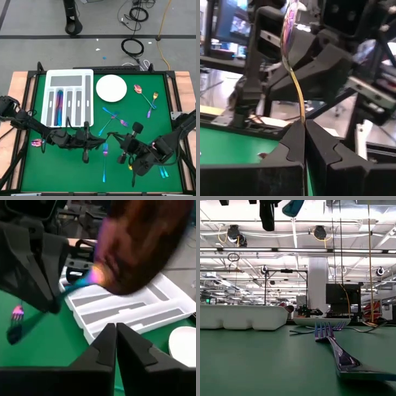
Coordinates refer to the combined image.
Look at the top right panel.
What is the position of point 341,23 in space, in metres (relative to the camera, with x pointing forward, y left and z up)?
(0.185, -0.044, 0.077)

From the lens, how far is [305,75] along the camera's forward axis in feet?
0.508

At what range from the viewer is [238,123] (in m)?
0.542

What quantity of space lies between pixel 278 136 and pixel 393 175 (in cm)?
53.2

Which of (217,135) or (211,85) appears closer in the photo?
(217,135)

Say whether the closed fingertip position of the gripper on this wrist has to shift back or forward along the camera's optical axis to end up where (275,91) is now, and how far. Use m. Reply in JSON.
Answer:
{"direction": "forward", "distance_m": 0.031}

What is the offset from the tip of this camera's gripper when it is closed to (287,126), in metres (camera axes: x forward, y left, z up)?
(0.454, 0.039, -0.072)

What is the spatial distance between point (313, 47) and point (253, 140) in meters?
0.416

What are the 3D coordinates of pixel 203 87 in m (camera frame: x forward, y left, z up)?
(3.698, 2.046, 0.218)

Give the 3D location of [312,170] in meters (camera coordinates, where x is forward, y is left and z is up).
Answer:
(0.083, -0.007, -0.034)

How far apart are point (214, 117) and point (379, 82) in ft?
1.811

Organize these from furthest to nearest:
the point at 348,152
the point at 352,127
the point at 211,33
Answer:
1. the point at 211,33
2. the point at 352,127
3. the point at 348,152

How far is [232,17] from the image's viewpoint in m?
1.062

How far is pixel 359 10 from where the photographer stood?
0.551 feet

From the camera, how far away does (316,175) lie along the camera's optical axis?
0.076m

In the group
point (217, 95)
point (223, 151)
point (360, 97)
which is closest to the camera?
point (360, 97)

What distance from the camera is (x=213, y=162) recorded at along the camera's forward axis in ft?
1.297

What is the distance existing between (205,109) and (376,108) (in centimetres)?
61.3

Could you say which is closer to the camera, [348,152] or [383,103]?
[348,152]

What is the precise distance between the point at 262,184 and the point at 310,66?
13.7cm

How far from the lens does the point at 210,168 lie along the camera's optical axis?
0.034 m

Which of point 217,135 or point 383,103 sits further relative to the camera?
point 217,135

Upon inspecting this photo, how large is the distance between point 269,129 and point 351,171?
0.550 metres

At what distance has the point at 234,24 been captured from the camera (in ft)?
3.629

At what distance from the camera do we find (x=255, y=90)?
51.6cm

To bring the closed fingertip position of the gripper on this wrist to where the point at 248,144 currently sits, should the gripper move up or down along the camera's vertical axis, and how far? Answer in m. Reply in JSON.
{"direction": "down", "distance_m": 0.113}

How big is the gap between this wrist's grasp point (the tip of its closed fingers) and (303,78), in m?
0.057
